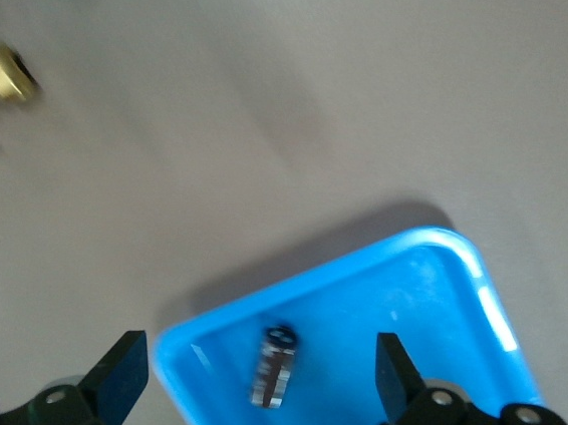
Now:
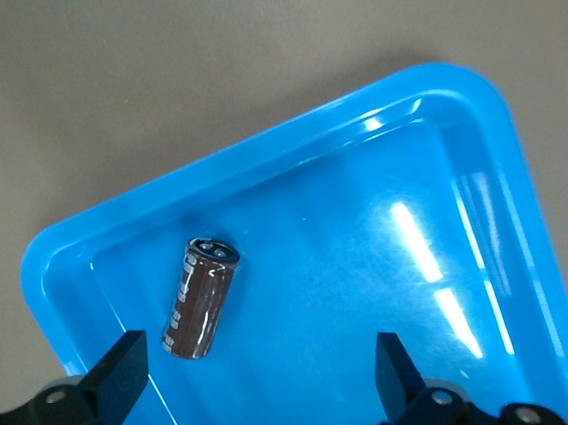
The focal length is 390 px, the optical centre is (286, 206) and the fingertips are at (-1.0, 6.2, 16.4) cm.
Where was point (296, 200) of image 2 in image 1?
[338, 299]
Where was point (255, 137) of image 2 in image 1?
[310, 270]
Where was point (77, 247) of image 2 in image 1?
[188, 339]
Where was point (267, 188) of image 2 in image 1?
[317, 293]
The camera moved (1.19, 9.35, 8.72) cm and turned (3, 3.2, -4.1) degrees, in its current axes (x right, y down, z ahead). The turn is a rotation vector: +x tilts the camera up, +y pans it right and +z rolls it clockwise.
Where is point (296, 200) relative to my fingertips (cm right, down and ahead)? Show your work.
Match in image 1: (338, 299)
Lens distortion: small
With the camera's turn undone = (338, 299) rotated by (-3, -3.2, 4.1) degrees = (309, 323)
Parallax in y = 323 - 200 = 123 px
Pixels from centre = 323 - 206 = 117 px
Depth = (focal length * move down - pixels from centre * move ahead) / parallax = (390 * 9.35 - 117 * 8.72) / 123 = (3646.5 - 1020.24) / 123 = 2626.26 / 123 = 21.4 cm
Right of the camera = (x - centre x) * depth / focal length = (296 - 286) * 21.4 / 390 = 0.5 cm
Down from the camera = (y - centre y) * depth / focal length = (200 - 206) * 21.4 / 390 = -0.3 cm
From the fingertips = (right, down, depth) - fingertips = (0.5, -0.3, 21.4) - (-1.0, 6.2, 16.4) = (1.5, -6.5, 5.0) cm
Between the fingers? no
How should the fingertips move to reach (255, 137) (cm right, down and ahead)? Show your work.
Match in image 1: (310, 270)
Lens distortion: small
With the camera's turn undone = (310, 270) rotated by (-3, -3.2, 4.1) degrees = (283, 292)
Parallax in y = 292 - 137 = 155 px
Pixels from centre = 292 - 206 = 86 px
Depth = (focal length * move down - pixels from centre * move ahead) / parallax = (390 * 9.35 - 86 * 8.72) / 155 = (3646.5 - 749.92) / 155 = 2896.58 / 155 = 18.7 cm
Right of the camera = (x - centre x) * depth / focal length = (255 - 286) * 18.7 / 390 = -1.5 cm
Down from the camera = (y - centre y) * depth / focal length = (137 - 206) * 18.7 / 390 = -3.3 cm
From the fingertips = (right, down, depth) - fingertips = (-1.5, -3.3, 18.7) - (-1.0, 6.2, 16.4) = (-0.5, -9.5, 2.3) cm
Between the fingers? no
